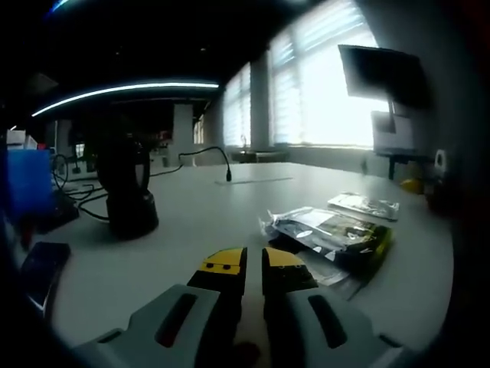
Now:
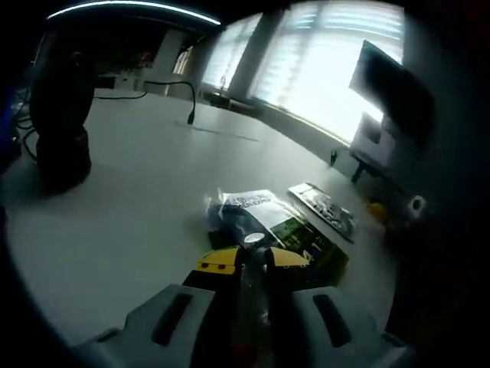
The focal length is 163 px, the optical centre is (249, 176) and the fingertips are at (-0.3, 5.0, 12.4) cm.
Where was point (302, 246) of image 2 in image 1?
[346, 230]
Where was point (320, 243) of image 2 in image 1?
[362, 226]
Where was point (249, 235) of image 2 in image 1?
[300, 233]
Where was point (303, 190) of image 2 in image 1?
[340, 199]
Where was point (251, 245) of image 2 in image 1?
[303, 239]
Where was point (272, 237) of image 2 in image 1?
[319, 231]
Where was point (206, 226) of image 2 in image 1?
[265, 238]
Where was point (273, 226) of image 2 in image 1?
[318, 225]
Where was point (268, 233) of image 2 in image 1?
[315, 229]
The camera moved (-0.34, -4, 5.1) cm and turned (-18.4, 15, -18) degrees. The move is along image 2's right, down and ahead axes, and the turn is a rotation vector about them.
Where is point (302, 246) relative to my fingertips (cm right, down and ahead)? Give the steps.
Match in image 1: (346, 230)
Lens distortion: too large to triangulate
Depth by eye: about 15.2 cm
Right of the camera: about 5.6 cm
Down from the camera: about 7.3 cm
From the fingertips = (right, down, depth) - fingertips = (5.6, 7.3, 15.2) - (-0.3, 5.0, 12.4) = (5.9, 2.3, 2.8) cm
Between the fingers? no
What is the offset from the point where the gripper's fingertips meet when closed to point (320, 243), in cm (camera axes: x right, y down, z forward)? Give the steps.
Match in image 1: (362, 226)
Lens distortion: too large to triangulate
Depth by eye: about 16.5 cm
Right of the camera: about 8.3 cm
Down from the camera: about 7.8 cm
From the fingertips = (right, down, depth) - fingertips = (8.3, 7.8, 16.5) - (-0.3, 5.0, 12.4) = (8.6, 2.8, 4.1) cm
Between the fingers? no
